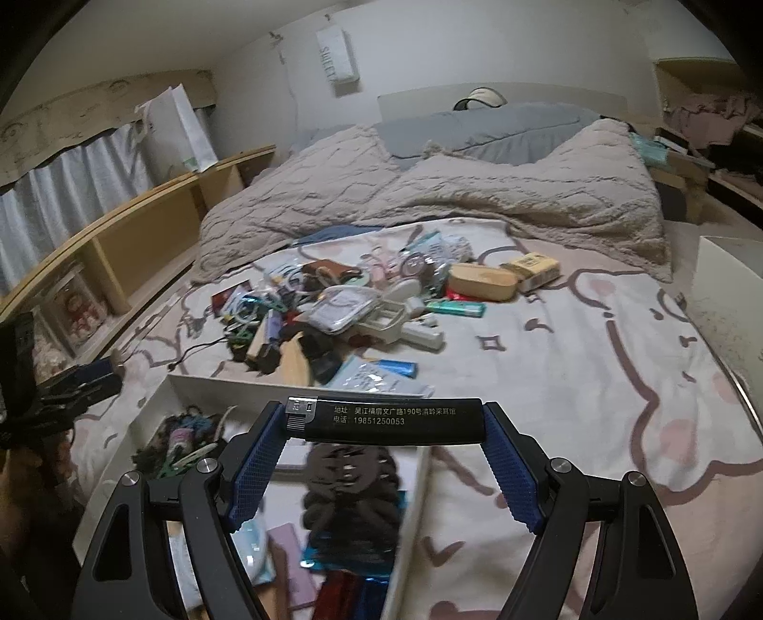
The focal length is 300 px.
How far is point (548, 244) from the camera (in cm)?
42.0
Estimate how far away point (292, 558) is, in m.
0.149
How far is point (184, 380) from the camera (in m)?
0.278
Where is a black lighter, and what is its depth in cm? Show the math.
Pixel: (382, 414)
Edges: (385, 398), (385, 445)
Size in the image = 445 − 398 = 47 px
Physical size ≈ 1.8 cm
Depth = focal length × physical size ÷ size in the image = 300 × 1.8 ÷ 47 = 11.5 cm
